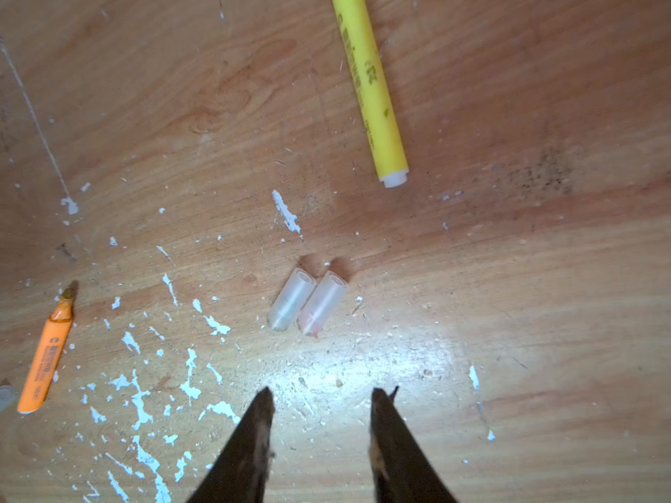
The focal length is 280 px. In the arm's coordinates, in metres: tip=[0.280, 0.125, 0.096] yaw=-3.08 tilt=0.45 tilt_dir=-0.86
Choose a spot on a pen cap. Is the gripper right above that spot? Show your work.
Pen cap: pixel (300, 285)
Going straight down, the gripper lands at: (354, 317)
Error right in the picture ~ -0.030 m
Error up in the picture ~ 0.020 m
Picture right, in the arm's axes = (cos(yaw), sin(yaw)) = (cos(-3.08), sin(-3.08)) = (-0.998, -0.062)
Picture up, in the arm's axes = (-sin(yaw), cos(yaw)) = (0.062, -0.998)
Move = error right * picture right + error up * picture up = -0.030 * (-0.998, -0.062) + 0.020 * (0.062, -0.998) = (0.031, -0.018) m
Goal = tip + move = (0.280, 0.125) + (0.031, -0.018) = (0.311, 0.107) m
Length of the move = sqrt(0.031**2 + (-0.018)**2) = 0.036 m
Lined up (within 0.02 m)? 0.036 >= 0.02, so no
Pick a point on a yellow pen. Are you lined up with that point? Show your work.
Yellow pen: pixel (362, 51)
Going straight down, the gripper lands at: (354, 317)
Error right in the picture ~ 0.005 m
Error up in the picture ~ 0.133 m
Picture right, in the arm's axes = (cos(yaw), sin(yaw)) = (cos(-3.08), sin(-3.08)) = (-0.998, -0.062)
Picture up, in the arm's axes = (-sin(yaw), cos(yaw)) = (0.062, -0.998)
Move = error right * picture right + error up * picture up = 0.005 * (-0.998, -0.062) + 0.133 * (0.062, -0.998) = (0.003, -0.133) m
Goal = tip + move = (0.280, 0.125) + (0.003, -0.133) = (0.283, -0.008) m
Length of the move = sqrt(0.003**2 + (-0.133)**2) = 0.133 m
Lined up (within 0.02 m)? 0.133 >= 0.02, so no
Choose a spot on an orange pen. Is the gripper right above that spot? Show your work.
Orange pen: pixel (60, 320)
Going straight down, the gripper lands at: (354, 317)
Error right in the picture ~ -0.229 m
Error up in the picture ~ -0.019 m
Picture right, in the arm's axes = (cos(yaw), sin(yaw)) = (cos(-3.08), sin(-3.08)) = (-0.998, -0.062)
Picture up, in the arm's axes = (-sin(yaw), cos(yaw)) = (0.062, -0.998)
Move = error right * picture right + error up * picture up = -0.229 * (-0.998, -0.062) + (-0.019) * (0.062, -0.998) = (0.227, 0.033) m
Goal = tip + move = (0.280, 0.125) + (0.227, 0.033) = (0.507, 0.158) m
Length of the move = sqrt(0.227**2 + 0.033**2) = 0.229 m
Lined up (within 0.02 m)? 0.229 >= 0.02, so no
